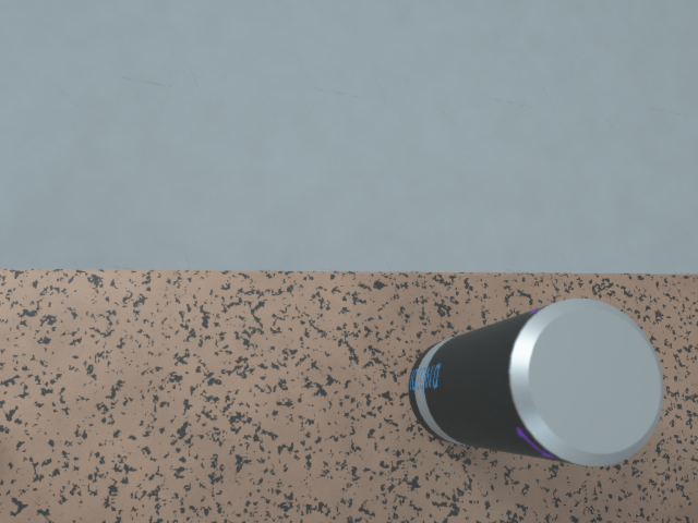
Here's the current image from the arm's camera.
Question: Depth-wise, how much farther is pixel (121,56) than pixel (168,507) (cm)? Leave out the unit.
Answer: 86.9

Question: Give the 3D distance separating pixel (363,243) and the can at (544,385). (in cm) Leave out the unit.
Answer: 96.1

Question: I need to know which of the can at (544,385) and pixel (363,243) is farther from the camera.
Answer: pixel (363,243)

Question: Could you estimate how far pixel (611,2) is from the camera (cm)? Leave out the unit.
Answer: 137.5

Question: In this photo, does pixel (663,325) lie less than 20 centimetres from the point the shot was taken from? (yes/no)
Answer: no

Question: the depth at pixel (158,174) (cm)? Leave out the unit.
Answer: 111.2

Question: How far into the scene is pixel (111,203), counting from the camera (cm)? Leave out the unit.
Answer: 108.6

